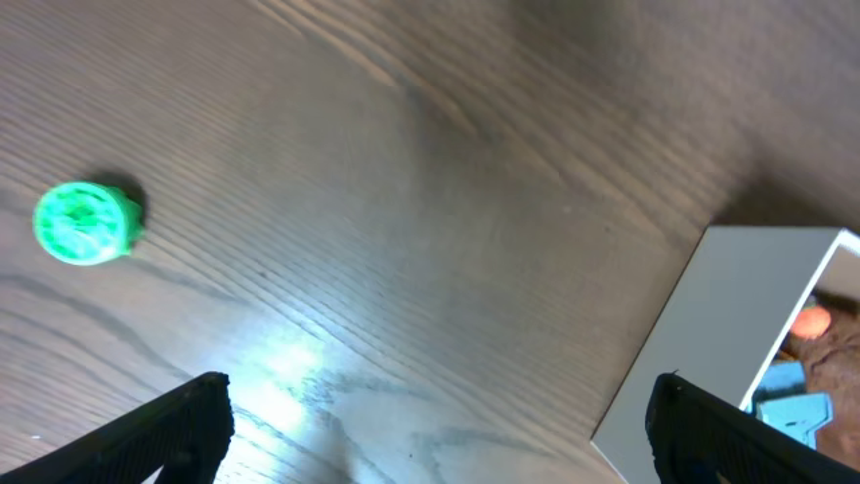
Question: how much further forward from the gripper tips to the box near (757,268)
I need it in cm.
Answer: 16.0 centimeters.

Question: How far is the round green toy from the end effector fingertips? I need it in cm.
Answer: 27.7 centimeters.

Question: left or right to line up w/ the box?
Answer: Right.

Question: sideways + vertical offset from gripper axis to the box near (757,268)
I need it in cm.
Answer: Right by 19.8 centimeters; down by 5.8 centimeters.

